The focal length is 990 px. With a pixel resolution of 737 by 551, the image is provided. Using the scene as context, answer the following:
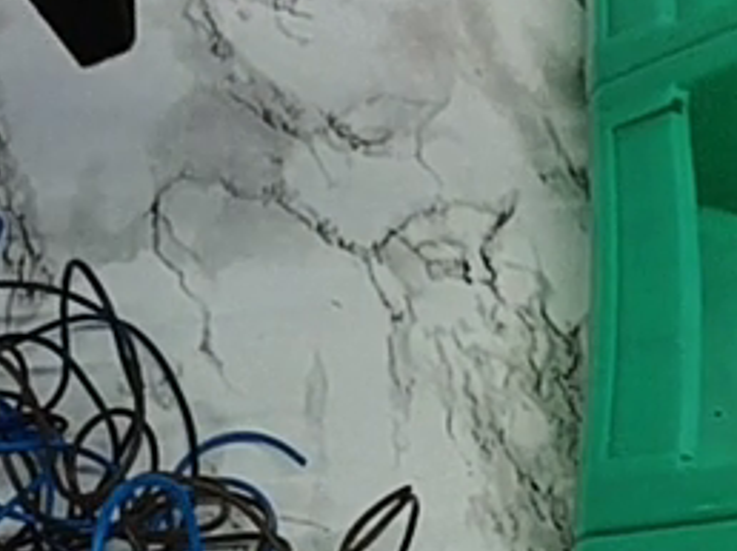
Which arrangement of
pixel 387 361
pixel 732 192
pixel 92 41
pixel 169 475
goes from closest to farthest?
1. pixel 92 41
2. pixel 169 475
3. pixel 387 361
4. pixel 732 192

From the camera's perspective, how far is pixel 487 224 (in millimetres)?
274

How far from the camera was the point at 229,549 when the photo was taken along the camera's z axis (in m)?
0.222

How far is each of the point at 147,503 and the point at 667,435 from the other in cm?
11.7

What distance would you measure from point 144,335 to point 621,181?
0.413ft

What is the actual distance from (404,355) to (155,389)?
63 millimetres

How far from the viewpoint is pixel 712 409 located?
9.92 inches

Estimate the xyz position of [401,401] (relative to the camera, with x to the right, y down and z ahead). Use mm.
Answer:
(8, 31, 245)

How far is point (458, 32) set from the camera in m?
0.307

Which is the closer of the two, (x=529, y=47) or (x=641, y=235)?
(x=641, y=235)

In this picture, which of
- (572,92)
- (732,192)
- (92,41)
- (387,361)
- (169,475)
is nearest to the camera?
(92,41)

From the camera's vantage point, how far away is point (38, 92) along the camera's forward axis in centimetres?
27.8

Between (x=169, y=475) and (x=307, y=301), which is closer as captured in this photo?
(x=169, y=475)

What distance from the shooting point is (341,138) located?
282mm

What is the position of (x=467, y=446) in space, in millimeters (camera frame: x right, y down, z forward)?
(25, 42, 242)

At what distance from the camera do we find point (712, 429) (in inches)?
9.81

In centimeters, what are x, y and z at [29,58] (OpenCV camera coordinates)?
(-10.2, -6.7, 28.3)

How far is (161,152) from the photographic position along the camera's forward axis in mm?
272

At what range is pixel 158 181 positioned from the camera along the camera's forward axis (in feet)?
0.878

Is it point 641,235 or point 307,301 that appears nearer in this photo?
point 641,235

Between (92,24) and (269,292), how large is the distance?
0.092 metres

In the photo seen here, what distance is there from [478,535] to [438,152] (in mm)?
110

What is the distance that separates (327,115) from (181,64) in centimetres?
4.7
